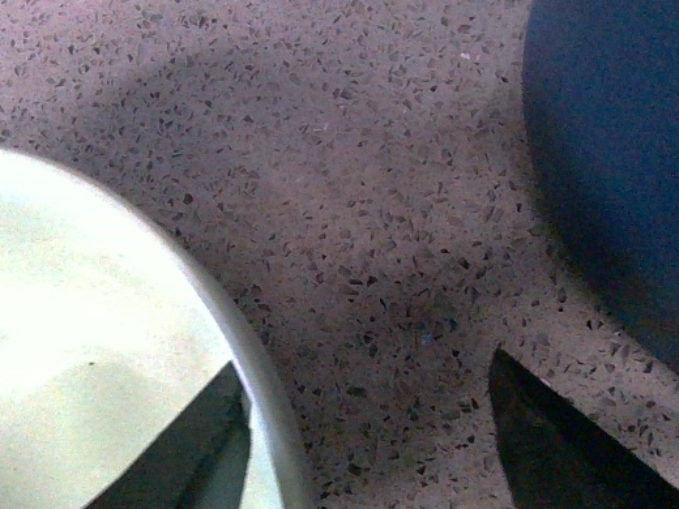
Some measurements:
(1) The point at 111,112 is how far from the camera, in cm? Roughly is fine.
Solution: Close to 13 cm.
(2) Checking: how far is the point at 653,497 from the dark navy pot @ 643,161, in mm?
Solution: ~42 mm
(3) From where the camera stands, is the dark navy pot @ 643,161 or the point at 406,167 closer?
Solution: It looks like the dark navy pot @ 643,161 is nearer.
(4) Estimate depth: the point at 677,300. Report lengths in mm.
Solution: 73 mm, roughly.
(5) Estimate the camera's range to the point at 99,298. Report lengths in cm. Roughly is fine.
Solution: Close to 12 cm.
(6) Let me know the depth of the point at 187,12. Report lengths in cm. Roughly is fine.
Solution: The camera is 13 cm from the point at 187,12.
